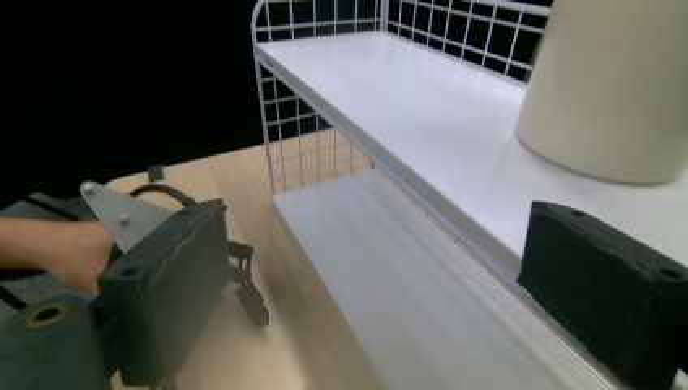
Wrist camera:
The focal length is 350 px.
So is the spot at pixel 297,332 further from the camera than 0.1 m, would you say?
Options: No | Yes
Yes
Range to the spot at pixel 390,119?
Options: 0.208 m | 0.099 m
0.208 m
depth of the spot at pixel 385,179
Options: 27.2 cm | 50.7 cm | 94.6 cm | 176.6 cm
50.7 cm
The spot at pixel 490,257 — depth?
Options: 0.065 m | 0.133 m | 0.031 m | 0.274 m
0.133 m
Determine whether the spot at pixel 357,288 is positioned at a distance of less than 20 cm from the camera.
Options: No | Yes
No
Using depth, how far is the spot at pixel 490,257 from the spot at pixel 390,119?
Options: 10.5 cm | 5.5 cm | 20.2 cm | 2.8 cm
10.5 cm
